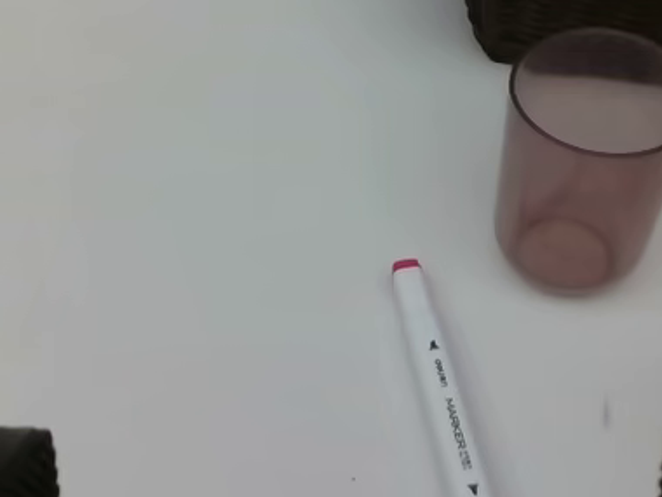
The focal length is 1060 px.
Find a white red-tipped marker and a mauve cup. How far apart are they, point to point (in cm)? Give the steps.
White red-tipped marker: pixel (455, 421), depth: about 36.1 cm
Mauve cup: pixel (598, 163), depth: about 34.3 cm
Gap across the image: about 9.8 cm
Depth gap = 36.1 - 34.3 = 1.8 cm
Total distance = sqrt(gap across the image^2 + depth gap^2) = sqrt(9.8^2 + 1.8^2) = 10.0 cm
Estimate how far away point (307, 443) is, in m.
0.37
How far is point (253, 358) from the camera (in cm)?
39.2
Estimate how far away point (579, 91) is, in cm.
37.2
